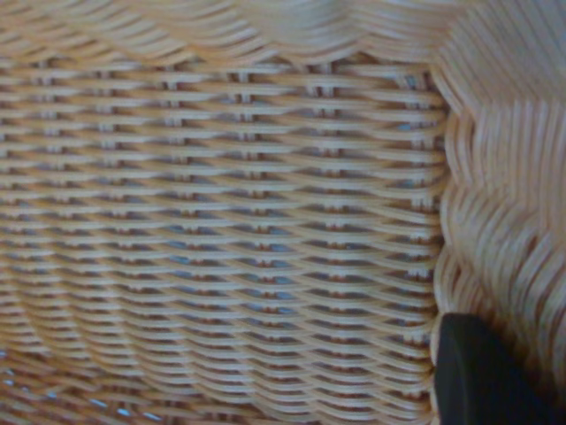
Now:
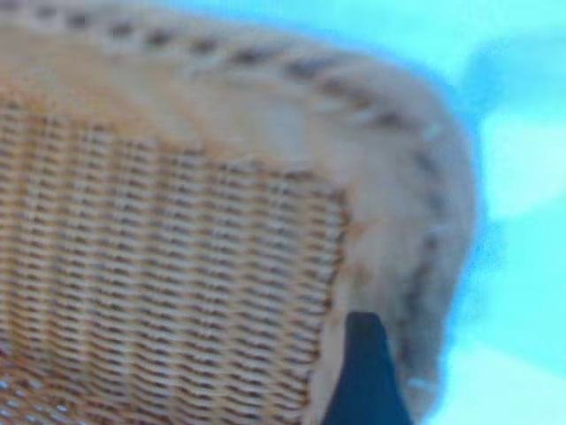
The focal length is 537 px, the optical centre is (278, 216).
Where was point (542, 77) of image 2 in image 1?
out of view
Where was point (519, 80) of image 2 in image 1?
out of view
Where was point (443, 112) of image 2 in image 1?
out of view
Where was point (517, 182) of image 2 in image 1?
out of view
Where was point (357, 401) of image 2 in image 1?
on the gripper
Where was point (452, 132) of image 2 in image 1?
out of view
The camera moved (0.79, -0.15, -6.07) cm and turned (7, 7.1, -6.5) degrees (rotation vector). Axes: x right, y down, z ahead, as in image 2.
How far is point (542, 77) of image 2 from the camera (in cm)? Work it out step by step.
In image 1: out of view, so can't triangulate
Depth: about 18.7 cm
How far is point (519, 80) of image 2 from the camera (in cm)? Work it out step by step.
In image 1: out of view, so can't triangulate
Depth: about 19.0 cm
